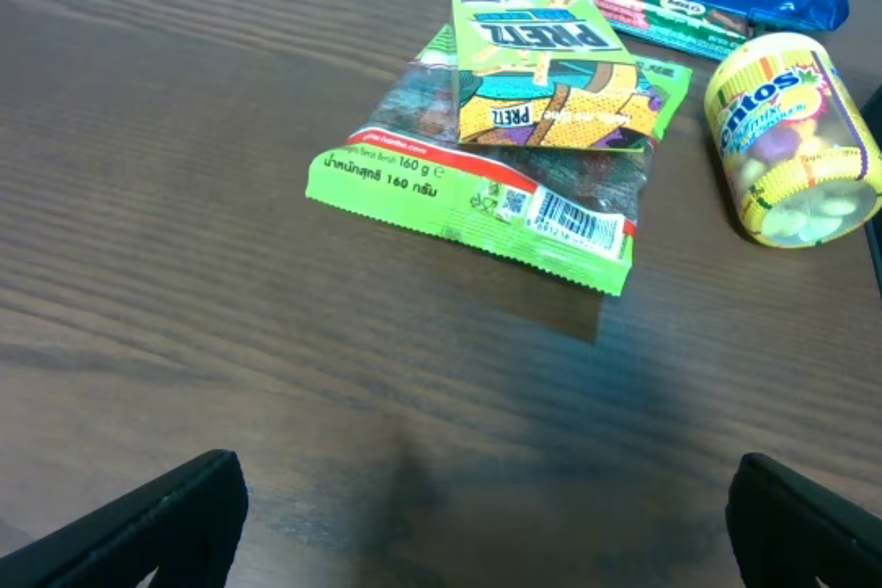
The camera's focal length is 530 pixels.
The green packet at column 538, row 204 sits 14.0 cm from the gripper's fingertips.
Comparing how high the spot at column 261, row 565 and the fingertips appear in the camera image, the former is lower.
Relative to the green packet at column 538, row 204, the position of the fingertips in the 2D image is lower.
